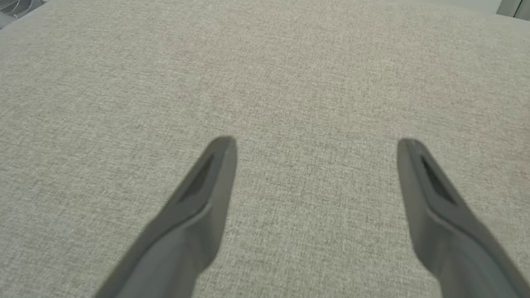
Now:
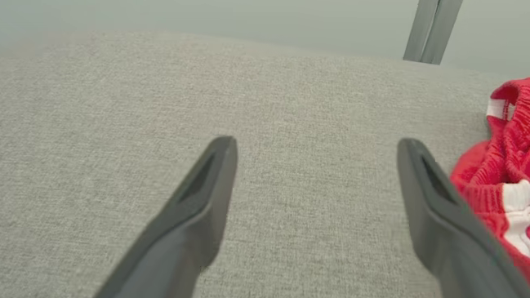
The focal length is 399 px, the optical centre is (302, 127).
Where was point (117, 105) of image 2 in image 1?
[223, 30]
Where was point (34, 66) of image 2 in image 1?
out of view
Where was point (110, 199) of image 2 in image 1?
[223, 114]
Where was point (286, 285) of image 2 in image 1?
[399, 214]
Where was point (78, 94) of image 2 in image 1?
[186, 16]
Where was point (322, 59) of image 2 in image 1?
[423, 5]
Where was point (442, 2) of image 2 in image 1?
out of view
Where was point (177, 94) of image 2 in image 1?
[280, 24]
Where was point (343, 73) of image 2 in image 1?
[447, 20]
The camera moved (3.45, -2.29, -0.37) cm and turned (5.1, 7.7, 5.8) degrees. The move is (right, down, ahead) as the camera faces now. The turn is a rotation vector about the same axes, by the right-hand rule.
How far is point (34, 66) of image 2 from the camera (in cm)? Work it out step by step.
Match in image 1: out of view, so can't triangulate
Depth ≈ 35.3 cm
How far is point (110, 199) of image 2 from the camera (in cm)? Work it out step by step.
Match in image 1: (223, 114)
Lens distortion: small
Corrected for the turn = (223, 114) rotated by (-5.1, -7.7, -5.8) degrees = (166, 161)
Disparity in x = 166 − 110 = 56 px
Pixels from centre = 166 − 302 = -136 px
Depth = (focal length × move right − pixels from centre × move ahead) ÷ disparity = (399 × 3.45 − (-136) × (-0.37)) ÷ 56 = (1376.55 − 50.32) ÷ 56 = 1326.23 ÷ 56 = 23.7 cm
